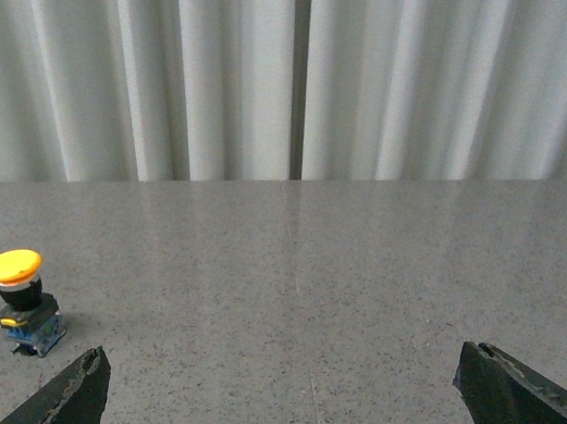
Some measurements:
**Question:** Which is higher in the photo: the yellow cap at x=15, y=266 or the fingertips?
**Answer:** The yellow cap at x=15, y=266

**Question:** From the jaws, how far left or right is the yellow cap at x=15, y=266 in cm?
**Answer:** Left 16.5 cm

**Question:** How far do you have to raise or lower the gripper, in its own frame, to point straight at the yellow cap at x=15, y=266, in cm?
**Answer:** Down 8.8 cm

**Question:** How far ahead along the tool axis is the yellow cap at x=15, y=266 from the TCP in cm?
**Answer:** About 18.8 cm

